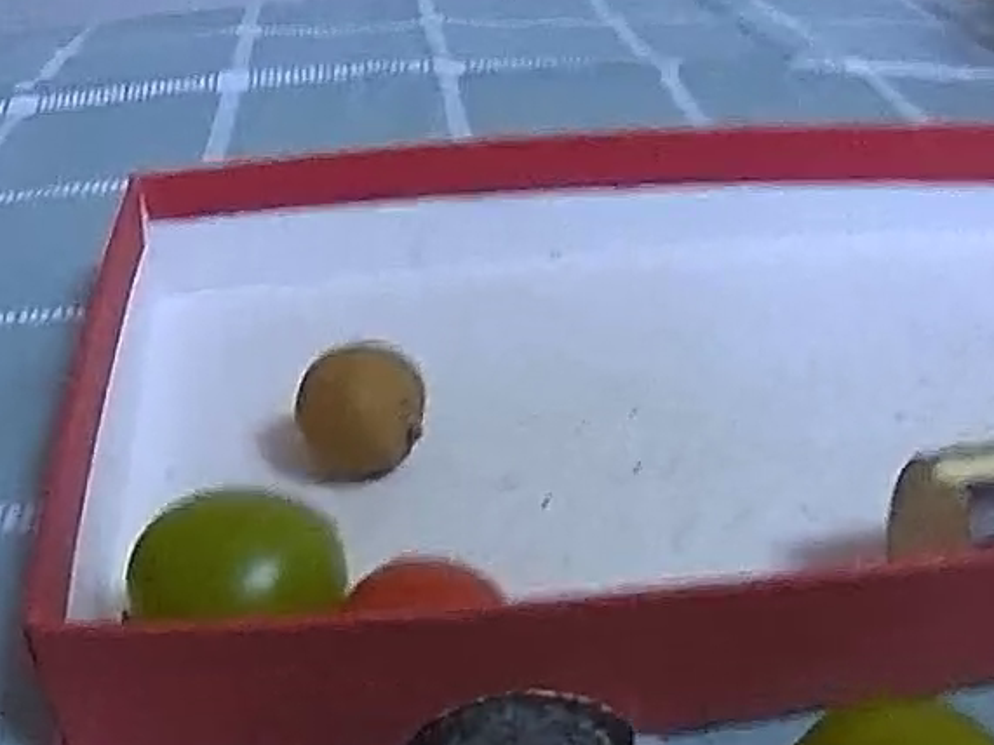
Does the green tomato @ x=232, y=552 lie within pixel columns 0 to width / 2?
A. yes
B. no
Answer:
A
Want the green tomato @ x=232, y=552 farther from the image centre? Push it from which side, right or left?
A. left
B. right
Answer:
B
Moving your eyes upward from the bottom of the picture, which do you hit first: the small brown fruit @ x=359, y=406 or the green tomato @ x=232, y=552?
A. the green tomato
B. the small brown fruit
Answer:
A
